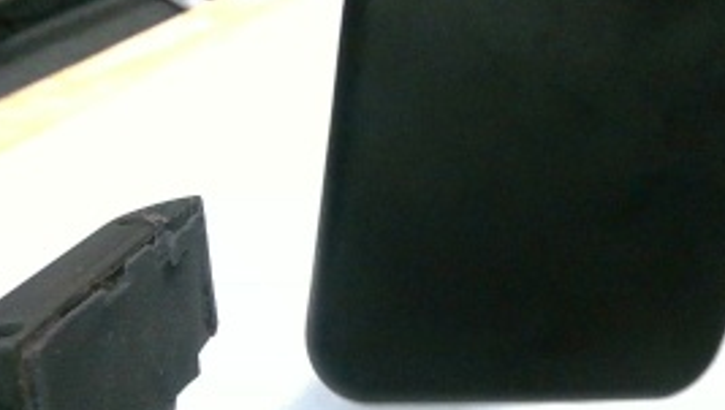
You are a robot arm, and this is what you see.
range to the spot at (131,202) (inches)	12.9
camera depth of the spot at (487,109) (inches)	2.8
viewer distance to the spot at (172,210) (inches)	3.9
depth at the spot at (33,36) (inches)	70.4
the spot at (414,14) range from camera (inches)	2.6
